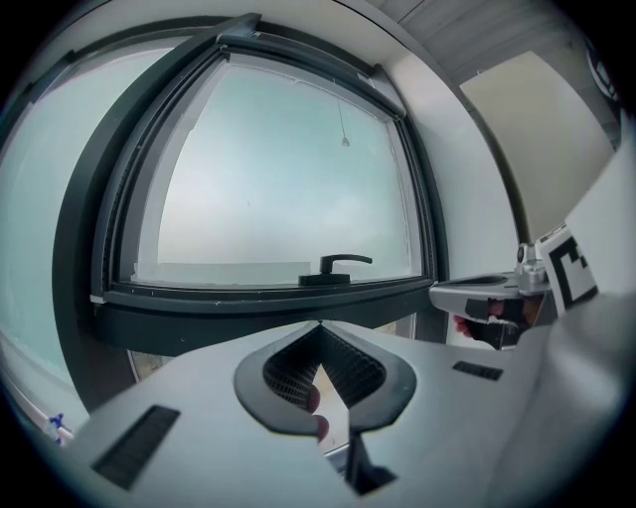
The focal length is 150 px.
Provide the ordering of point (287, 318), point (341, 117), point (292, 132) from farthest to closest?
point (341, 117) → point (292, 132) → point (287, 318)

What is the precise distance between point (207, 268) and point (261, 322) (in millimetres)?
140

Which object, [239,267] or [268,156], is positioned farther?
[268,156]

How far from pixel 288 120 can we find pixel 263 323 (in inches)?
19.86

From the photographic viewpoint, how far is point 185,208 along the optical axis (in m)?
0.22

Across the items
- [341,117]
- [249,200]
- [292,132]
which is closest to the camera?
[249,200]

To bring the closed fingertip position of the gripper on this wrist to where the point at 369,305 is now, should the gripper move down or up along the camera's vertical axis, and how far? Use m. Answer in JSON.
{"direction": "down", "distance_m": 0.061}

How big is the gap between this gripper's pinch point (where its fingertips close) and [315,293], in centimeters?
15.3

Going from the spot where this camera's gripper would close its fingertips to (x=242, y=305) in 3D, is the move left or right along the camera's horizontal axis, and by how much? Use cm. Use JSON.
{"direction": "left", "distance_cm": 11.9}

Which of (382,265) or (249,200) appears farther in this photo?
(382,265)

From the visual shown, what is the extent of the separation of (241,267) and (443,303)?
30.4 cm

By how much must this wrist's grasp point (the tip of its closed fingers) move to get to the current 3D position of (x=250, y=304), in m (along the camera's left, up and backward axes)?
(0.109, -0.022, -0.094)

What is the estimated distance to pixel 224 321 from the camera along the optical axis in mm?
187

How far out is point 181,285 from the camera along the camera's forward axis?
7.40 inches

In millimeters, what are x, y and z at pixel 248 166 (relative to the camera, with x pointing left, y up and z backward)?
(153, 189, -283)

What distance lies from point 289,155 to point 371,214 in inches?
11.02

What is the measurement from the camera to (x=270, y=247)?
288 millimetres

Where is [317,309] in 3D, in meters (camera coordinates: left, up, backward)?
(0.003, -0.099, -0.255)

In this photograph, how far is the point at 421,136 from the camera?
511mm

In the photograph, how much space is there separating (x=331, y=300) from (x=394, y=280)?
21.7 centimetres

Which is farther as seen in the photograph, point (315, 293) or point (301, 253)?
point (301, 253)

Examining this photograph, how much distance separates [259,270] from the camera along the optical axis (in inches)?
10.78

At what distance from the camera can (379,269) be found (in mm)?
417

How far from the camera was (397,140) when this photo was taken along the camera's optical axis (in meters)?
0.54

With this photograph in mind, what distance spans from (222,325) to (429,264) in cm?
58.6

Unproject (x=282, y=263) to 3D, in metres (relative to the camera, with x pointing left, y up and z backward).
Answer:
(0.073, -0.021, -0.295)

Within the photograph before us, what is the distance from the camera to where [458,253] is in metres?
0.42
